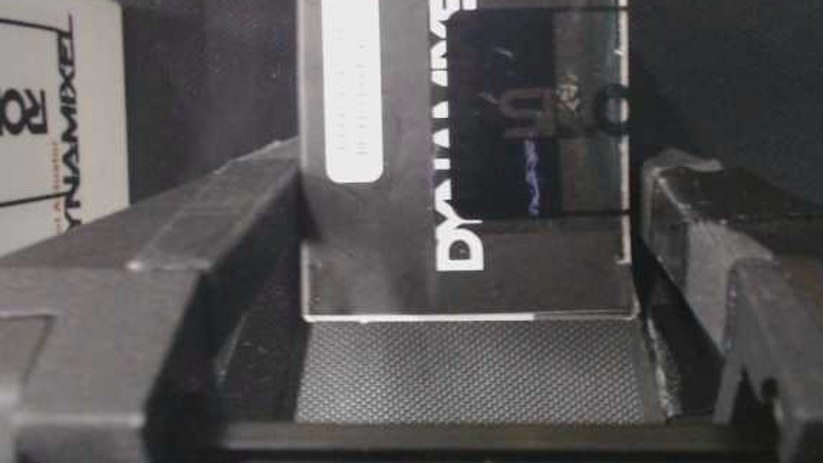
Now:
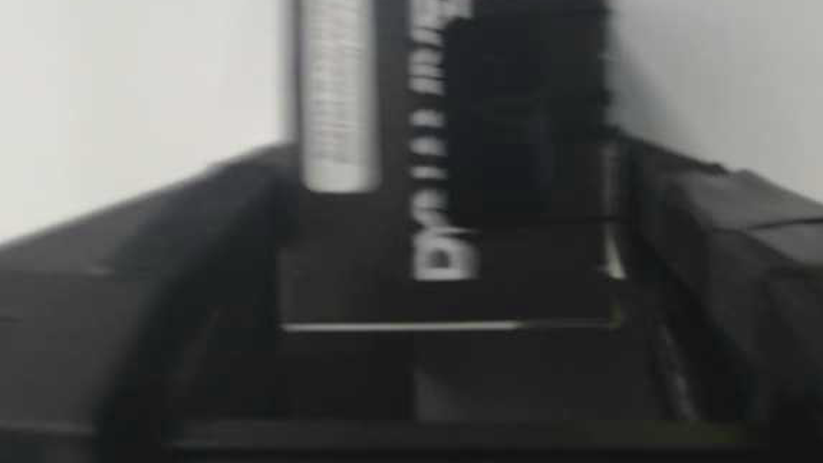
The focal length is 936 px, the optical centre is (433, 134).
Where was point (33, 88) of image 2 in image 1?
out of view
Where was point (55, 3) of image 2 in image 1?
out of view
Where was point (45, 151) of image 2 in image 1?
out of view
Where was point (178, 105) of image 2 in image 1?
out of view
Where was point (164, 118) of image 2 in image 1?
out of view
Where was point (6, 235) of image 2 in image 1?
out of view
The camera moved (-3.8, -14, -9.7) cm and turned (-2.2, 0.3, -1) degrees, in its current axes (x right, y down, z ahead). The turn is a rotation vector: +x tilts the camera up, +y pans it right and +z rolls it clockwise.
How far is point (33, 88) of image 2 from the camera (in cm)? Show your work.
Same point in image 1: out of view, so can't triangulate
Estimated depth ≈ 19.6 cm
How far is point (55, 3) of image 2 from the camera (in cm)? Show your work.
Same point in image 1: out of view, so can't triangulate
Estimated depth ≈ 19.6 cm
